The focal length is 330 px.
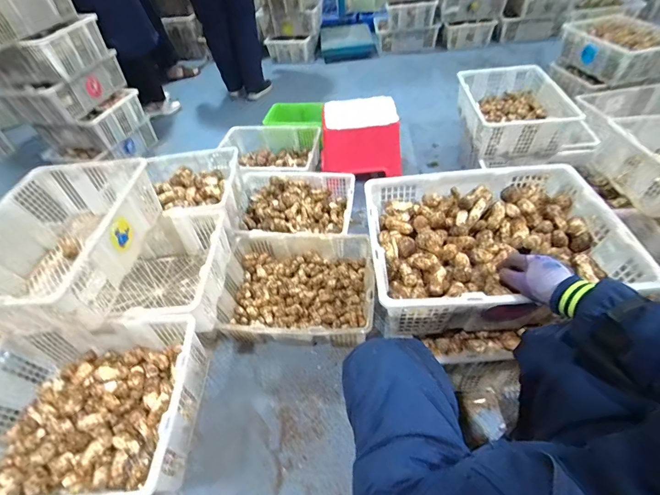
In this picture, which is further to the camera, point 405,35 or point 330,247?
point 405,35

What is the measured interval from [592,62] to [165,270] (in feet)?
7.162

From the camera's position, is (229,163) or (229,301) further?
(229,163)

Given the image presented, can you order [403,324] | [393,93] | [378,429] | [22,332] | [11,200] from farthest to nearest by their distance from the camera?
[393,93], [11,200], [22,332], [403,324], [378,429]

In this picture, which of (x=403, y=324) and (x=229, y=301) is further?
(x=229, y=301)

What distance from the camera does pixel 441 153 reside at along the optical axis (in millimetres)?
1664

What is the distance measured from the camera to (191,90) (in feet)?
6.737

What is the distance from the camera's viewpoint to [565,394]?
481 millimetres

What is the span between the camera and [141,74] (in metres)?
1.788

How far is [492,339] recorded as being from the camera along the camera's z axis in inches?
27.63

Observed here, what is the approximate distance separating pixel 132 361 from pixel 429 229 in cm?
77.2

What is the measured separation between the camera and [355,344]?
3.175 ft

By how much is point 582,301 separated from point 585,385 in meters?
0.120

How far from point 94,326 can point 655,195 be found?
62.97 inches

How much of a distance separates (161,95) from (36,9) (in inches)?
27.41

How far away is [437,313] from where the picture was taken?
23.52 inches

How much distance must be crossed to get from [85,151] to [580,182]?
1982 millimetres

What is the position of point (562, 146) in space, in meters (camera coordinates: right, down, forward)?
(0.871, -0.377, 1.233)

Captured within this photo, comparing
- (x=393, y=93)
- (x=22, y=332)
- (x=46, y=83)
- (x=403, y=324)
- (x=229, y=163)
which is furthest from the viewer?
(x=393, y=93)

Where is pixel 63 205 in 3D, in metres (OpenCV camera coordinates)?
(-0.789, -0.125, 0.972)

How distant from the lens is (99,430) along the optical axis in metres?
0.703

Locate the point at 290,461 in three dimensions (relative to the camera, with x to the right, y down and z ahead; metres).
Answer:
(-0.098, 0.534, 0.822)

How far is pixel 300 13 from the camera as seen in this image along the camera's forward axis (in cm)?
218.9
